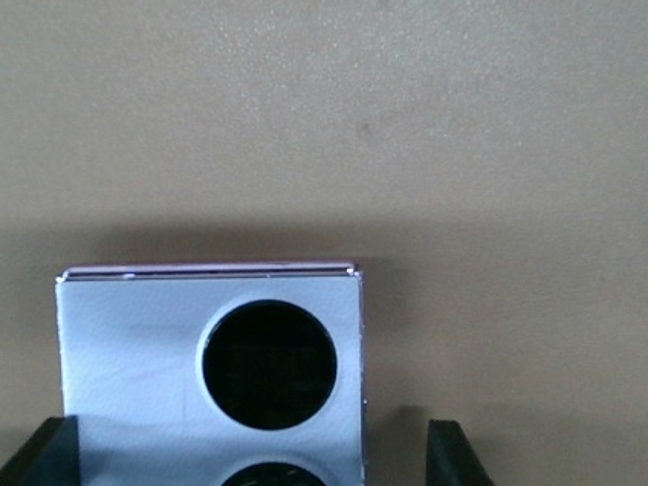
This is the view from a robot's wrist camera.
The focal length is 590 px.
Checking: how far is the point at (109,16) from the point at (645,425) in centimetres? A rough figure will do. 18 centimeters
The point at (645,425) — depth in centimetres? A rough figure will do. 16 centimeters
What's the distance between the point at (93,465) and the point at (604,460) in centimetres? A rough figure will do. 13 centimeters
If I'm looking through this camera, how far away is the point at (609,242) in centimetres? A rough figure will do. 16 centimeters
